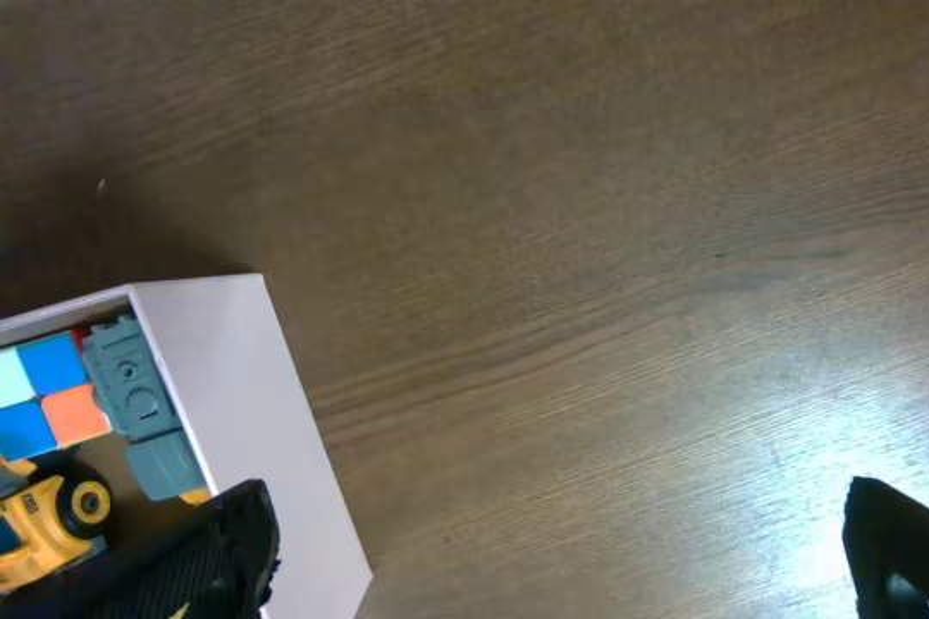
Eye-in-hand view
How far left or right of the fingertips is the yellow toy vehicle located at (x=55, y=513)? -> 243 mm left
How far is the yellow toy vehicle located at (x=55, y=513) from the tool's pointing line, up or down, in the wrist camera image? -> 135 mm down
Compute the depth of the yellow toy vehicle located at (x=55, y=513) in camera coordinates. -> roughly 273 mm
